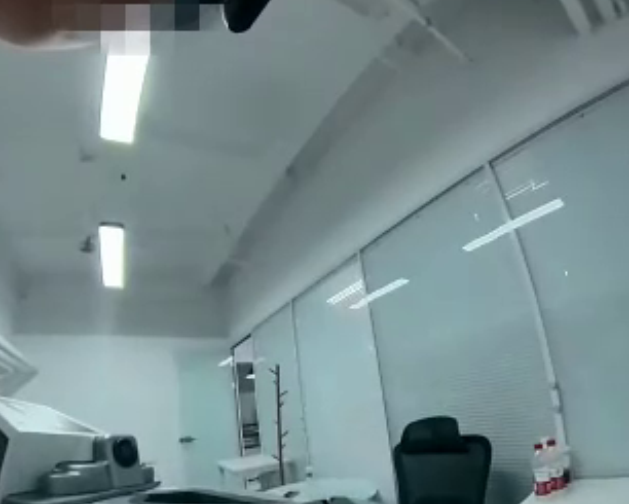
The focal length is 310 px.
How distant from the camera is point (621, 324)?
784mm

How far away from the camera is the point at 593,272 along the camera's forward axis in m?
0.91

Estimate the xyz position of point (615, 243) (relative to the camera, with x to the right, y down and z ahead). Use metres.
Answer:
(1.059, -0.110, 0.861)

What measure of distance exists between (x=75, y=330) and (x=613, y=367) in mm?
4849

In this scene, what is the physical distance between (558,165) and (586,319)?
2.061 ft

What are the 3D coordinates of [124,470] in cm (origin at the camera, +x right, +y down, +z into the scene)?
(-11.7, 11.9, 13.8)

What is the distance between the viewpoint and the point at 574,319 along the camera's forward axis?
36.85 inches

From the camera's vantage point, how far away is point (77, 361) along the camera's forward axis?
318.0 cm

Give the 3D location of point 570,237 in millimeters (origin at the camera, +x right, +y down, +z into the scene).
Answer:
(970, -118, 1012)

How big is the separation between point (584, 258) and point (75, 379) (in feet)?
15.41

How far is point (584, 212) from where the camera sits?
0.98 m

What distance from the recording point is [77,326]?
3370mm

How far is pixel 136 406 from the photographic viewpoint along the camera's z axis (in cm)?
323.1

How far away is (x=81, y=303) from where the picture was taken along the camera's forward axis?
11.537 feet

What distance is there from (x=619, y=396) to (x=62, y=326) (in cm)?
498.6

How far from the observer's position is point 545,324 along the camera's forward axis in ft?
3.37
